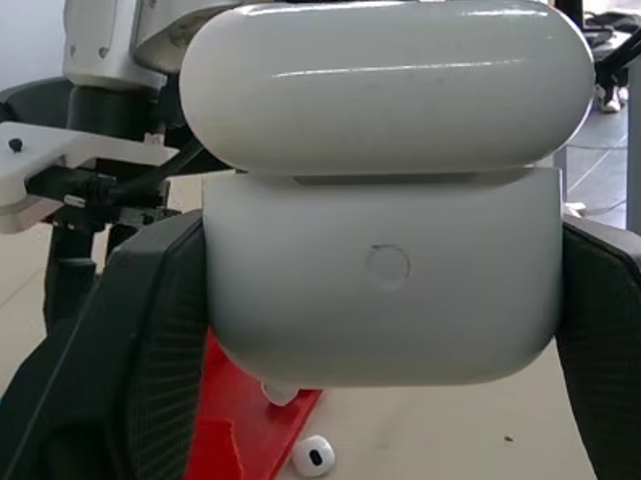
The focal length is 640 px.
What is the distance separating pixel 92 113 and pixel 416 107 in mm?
238

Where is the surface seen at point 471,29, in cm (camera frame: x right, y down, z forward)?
(1.9, -2.6, 7.7)

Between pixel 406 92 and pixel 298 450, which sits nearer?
pixel 406 92

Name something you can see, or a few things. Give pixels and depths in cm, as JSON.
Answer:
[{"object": "white case", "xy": [384, 215], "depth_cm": 8.4}]

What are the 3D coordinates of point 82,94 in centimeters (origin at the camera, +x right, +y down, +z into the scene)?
(-10.7, -6.6, 28.5)

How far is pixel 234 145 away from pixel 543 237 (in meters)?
0.043

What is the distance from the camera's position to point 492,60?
0.249ft

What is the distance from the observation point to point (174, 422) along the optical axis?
0.077m

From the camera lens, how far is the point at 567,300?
0.090 meters

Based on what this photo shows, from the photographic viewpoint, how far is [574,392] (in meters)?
0.089

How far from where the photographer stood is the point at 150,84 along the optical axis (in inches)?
11.48

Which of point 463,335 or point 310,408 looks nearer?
point 463,335

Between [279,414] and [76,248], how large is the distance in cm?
13.6

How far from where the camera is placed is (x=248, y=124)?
8.1cm

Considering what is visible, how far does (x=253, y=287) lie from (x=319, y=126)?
0.078ft

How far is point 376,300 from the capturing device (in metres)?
0.085

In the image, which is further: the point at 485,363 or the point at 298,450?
the point at 298,450

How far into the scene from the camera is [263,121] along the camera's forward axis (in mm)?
80
